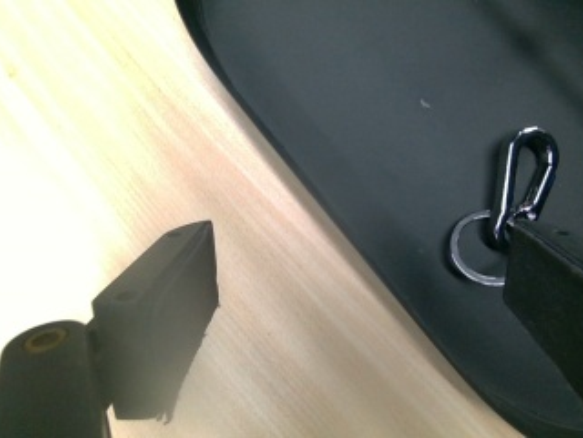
- Compute the norm of the vector from the spot at pixel column 314, row 145 to the small silver carabiner clip at pixel column 525, row 179. Answer in a sentence.
- The segment joining the spot at pixel column 314, row 145 and the small silver carabiner clip at pixel column 525, row 179 has a length of 87 millimetres.
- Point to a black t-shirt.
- I don't see any black t-shirt in this image.
- When you look at this picture and think about how far things are from the camera, which would you say is nearer, the spot at pixel column 146, row 278 or the spot at pixel column 44, row 88? Answer in a sentence.
- From the camera's viewpoint, the closer of the spot at pixel column 146, row 278 and the spot at pixel column 44, row 88 is the spot at pixel column 146, row 278.
- what is distance of the black oval tray at pixel column 378, row 117 to the camera
Answer in a sentence.
- The black oval tray at pixel column 378, row 117 lies at roughly 161 millimetres from the camera.
